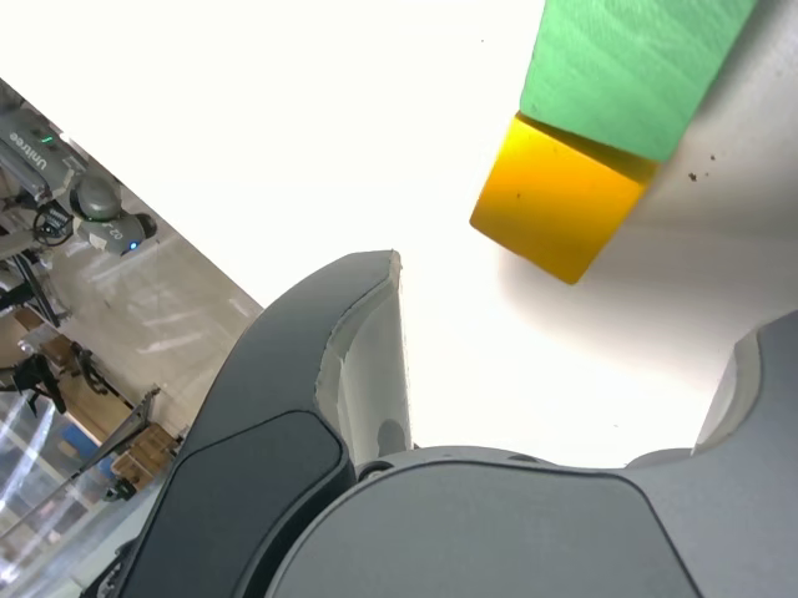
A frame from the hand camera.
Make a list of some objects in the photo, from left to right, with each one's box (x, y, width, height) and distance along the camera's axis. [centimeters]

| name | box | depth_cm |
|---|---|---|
| brown cardboard box | [14, 308, 60, 61] | 404.7 |
| brown cardboard box | [59, 375, 72, 69] | 405.2 |
| brown cardboard box | [111, 424, 66, 66] | 403.2 |
| yellow block | [470, 115, 188, 169] | 13.8 |
| green block | [520, 0, 236, 161] | 10.9 |

